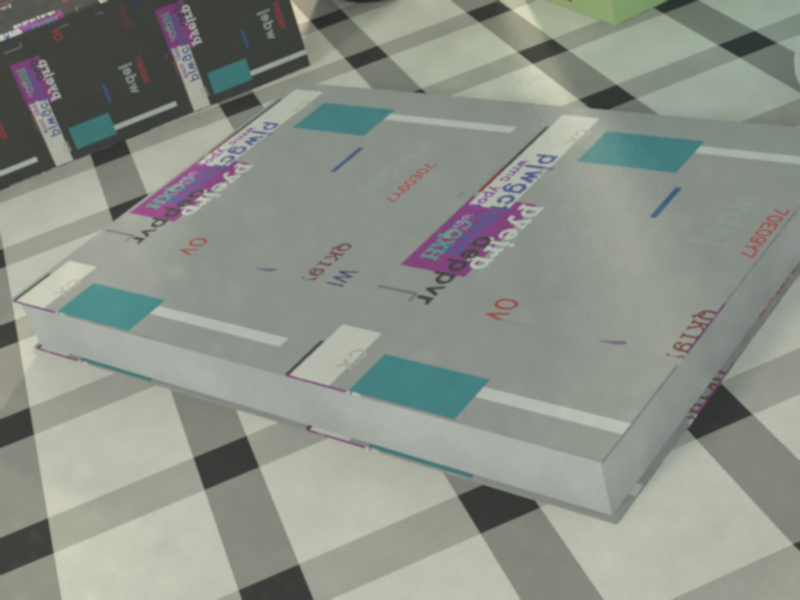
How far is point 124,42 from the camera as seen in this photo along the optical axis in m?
0.555

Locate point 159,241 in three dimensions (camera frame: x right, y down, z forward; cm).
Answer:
(-7.9, -1.9, 44.5)

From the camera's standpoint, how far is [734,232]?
366 mm

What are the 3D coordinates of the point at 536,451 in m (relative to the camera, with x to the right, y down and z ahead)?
(0.032, 0.036, 0.319)

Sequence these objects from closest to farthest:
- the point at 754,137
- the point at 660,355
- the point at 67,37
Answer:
the point at 660,355 → the point at 754,137 → the point at 67,37

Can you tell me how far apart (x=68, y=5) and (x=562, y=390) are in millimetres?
316

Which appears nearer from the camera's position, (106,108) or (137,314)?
(137,314)

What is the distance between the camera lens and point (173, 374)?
1.328 feet

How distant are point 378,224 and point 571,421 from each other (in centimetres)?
12.3

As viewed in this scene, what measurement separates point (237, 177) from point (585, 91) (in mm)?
135

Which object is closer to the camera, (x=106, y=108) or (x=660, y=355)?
(x=660, y=355)

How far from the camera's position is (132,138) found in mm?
574

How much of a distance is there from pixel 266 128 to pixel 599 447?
23.4cm

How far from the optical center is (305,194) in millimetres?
447

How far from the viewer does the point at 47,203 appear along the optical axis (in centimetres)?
54.1

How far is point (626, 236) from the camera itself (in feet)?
1.238

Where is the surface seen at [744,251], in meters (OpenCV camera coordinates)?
(0.091, -0.013, 0.357)

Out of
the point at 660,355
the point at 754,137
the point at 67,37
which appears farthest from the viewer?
the point at 67,37

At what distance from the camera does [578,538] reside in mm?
314

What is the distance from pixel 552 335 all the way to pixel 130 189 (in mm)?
242

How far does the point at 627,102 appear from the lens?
19.23 inches

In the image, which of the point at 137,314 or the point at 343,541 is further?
the point at 137,314

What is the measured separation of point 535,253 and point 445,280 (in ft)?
0.087
